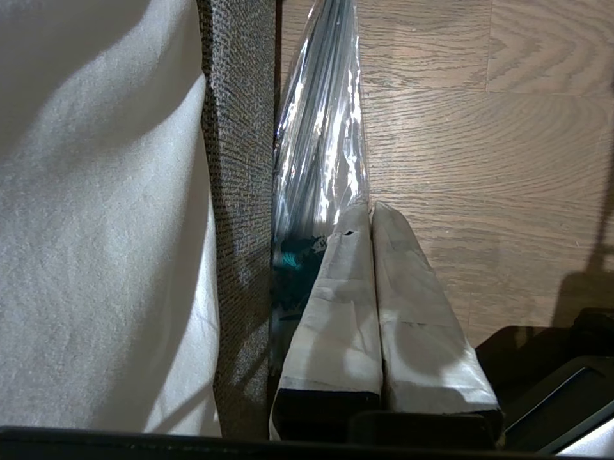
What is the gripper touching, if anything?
The gripper appears to be touching a clear, shiny plastic wrapper.
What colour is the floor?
The wooden floor is greyish brown.
What is the direct line distance between the surface at x=588, y=337 and the spot at x=236, y=159? (in centimeters)
47.4 cm
Which is nearer to us in this shot, the surface at x=146, y=174 or the spot at x=236, y=159?
the surface at x=146, y=174
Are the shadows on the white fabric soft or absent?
Soft
Judging from the image, how far is the surface at x=155, y=293 from the surface at x=390, y=77? (in centimeters)
46.0 cm
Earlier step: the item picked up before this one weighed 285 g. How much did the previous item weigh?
The previous item weighed 285 g.
